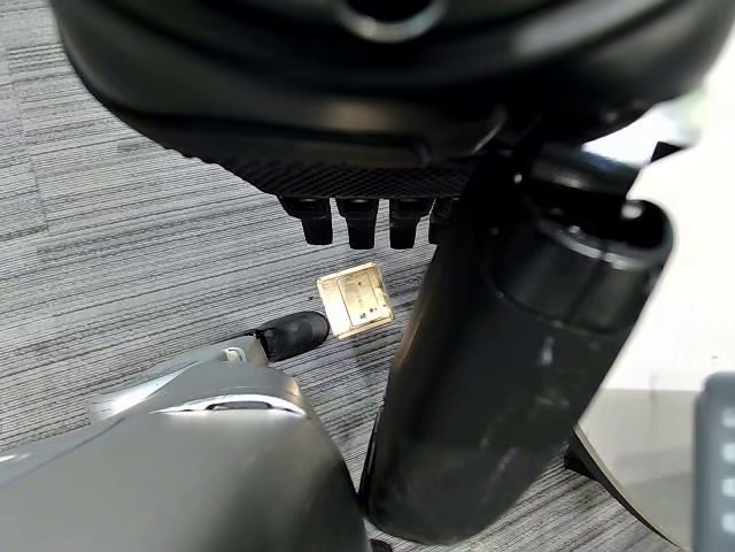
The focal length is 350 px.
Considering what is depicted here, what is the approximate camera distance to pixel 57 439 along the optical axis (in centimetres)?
8.0

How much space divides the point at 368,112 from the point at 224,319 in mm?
588

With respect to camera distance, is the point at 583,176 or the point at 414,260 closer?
the point at 583,176

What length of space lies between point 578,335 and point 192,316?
615 mm

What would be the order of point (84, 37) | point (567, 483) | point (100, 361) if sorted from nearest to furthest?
point (84, 37), point (100, 361), point (567, 483)

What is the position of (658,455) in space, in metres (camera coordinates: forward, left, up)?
(0.296, -0.234, -0.141)

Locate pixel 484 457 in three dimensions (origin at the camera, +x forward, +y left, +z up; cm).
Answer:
(6.0, -1.7, -2.9)

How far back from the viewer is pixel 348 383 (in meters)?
0.60

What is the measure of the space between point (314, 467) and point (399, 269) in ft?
1.83

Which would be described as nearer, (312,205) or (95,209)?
(312,205)

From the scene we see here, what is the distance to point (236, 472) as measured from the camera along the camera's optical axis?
0.08 meters

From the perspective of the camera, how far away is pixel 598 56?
0.04 meters

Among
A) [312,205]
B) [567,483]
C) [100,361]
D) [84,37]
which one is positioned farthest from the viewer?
[567,483]

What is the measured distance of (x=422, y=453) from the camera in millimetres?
62

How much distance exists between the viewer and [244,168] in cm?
7.0

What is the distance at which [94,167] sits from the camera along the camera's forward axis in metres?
0.55

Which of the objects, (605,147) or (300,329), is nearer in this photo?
(605,147)

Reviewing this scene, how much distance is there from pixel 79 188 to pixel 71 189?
1.1 cm

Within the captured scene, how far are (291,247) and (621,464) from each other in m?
0.53

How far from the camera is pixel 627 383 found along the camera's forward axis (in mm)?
300

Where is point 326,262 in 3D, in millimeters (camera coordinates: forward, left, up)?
(620, 104, 49)

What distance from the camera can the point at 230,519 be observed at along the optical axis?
0.07 meters

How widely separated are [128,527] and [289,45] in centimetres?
8.6
